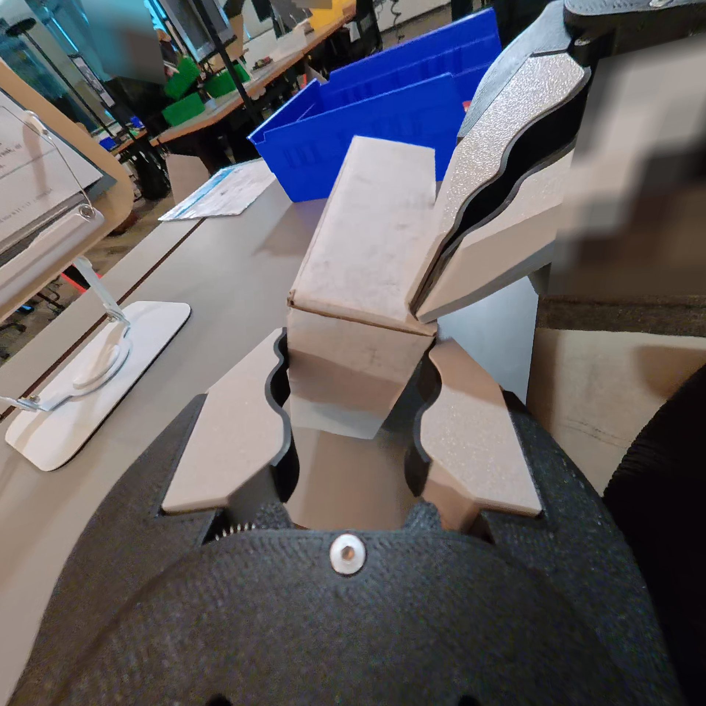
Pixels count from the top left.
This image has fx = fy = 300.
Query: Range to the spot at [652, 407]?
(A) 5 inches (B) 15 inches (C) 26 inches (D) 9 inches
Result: (D)
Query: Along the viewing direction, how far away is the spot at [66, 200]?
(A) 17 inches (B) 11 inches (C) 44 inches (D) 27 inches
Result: (B)
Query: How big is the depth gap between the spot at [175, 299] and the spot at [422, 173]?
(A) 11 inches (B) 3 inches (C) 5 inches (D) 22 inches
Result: (A)
